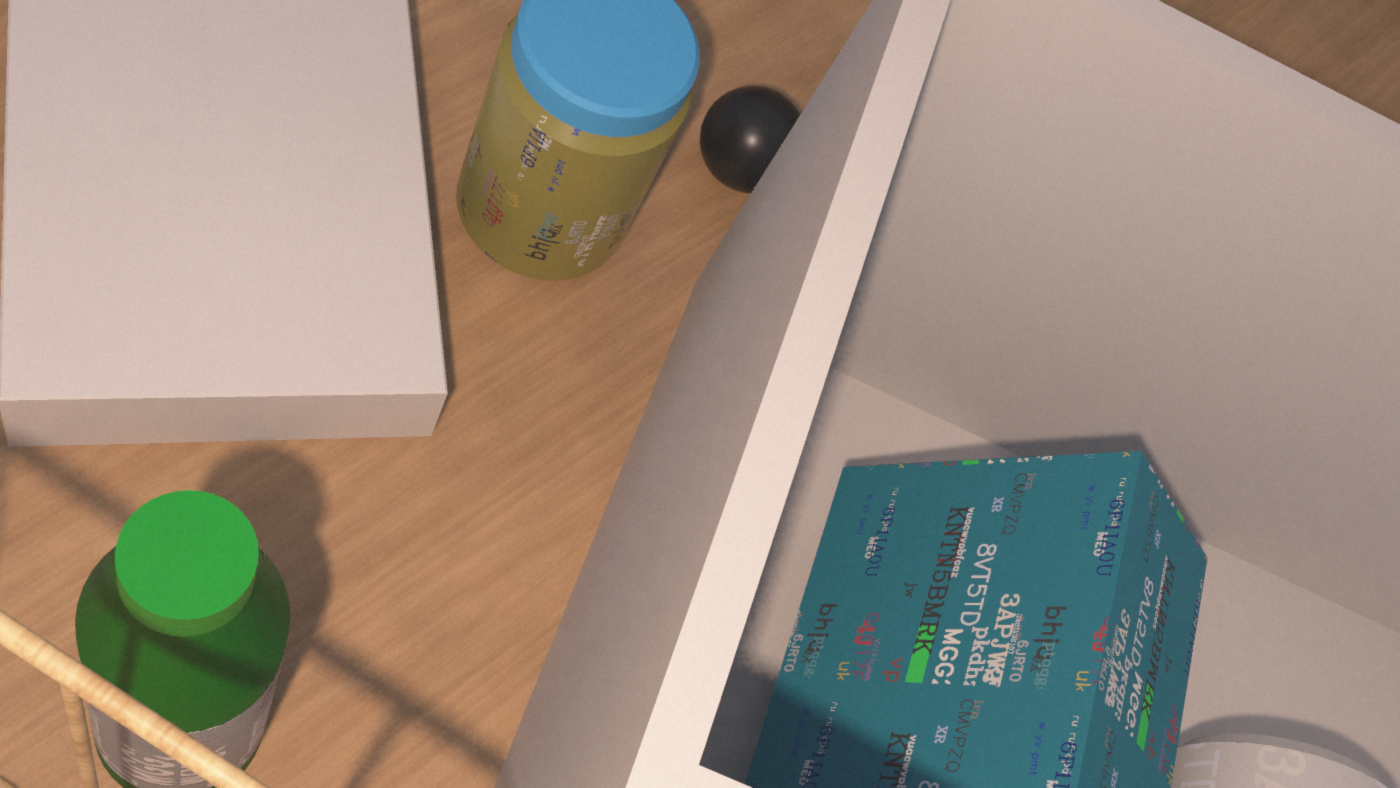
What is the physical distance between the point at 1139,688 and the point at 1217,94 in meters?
0.174

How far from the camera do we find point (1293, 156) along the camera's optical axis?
431 mm

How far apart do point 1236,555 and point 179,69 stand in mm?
446

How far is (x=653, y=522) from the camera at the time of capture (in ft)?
1.321

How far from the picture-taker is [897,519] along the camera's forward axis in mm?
503

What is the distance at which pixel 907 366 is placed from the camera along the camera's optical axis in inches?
22.76

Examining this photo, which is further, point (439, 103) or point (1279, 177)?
point (439, 103)

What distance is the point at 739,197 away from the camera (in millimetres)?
620

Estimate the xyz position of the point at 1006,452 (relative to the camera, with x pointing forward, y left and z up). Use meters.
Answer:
(0.604, -0.122, -0.023)

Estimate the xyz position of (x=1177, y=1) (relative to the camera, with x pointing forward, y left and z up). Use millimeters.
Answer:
(755, -238, 196)

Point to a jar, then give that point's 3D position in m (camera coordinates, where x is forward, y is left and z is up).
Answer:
[574,130], at (0.491, 0.041, 0.086)

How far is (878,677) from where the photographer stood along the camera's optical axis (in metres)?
0.469

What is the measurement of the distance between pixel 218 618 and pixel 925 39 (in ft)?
0.721

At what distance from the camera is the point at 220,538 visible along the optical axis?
337mm

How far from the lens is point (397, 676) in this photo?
1.625 ft

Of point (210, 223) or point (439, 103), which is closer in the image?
point (210, 223)

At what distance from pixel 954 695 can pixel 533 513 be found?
165 millimetres

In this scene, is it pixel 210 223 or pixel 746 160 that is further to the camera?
pixel 746 160
